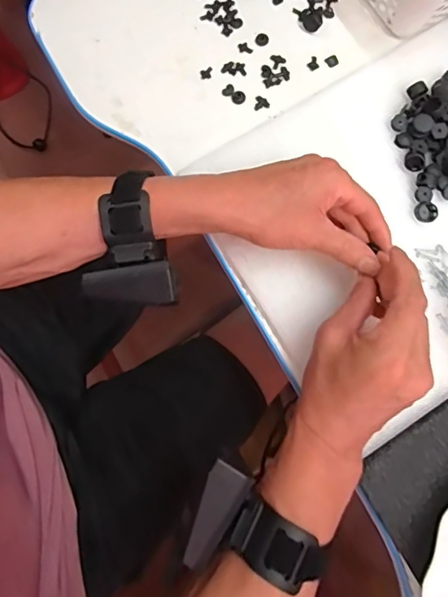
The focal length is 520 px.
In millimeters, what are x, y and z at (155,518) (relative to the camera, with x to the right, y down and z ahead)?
(-66, 192, 557)

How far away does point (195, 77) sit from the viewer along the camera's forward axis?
0.450 metres

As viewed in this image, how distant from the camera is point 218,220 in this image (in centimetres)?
36.7

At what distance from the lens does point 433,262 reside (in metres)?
0.436

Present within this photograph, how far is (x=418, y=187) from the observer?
43.7 cm

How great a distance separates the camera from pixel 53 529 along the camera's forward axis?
47.6cm

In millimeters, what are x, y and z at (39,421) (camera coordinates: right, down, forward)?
(-165, 97, 495)

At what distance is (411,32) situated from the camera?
444 mm

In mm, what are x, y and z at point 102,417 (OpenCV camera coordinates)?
(-121, 103, 551)

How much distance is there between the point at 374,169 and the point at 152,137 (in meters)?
0.200

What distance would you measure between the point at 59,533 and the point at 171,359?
0.183 metres

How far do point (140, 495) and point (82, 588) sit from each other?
85 millimetres

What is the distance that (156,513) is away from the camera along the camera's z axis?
0.556 meters

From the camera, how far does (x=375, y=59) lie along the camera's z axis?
0.451 meters

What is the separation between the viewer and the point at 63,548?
0.491 m
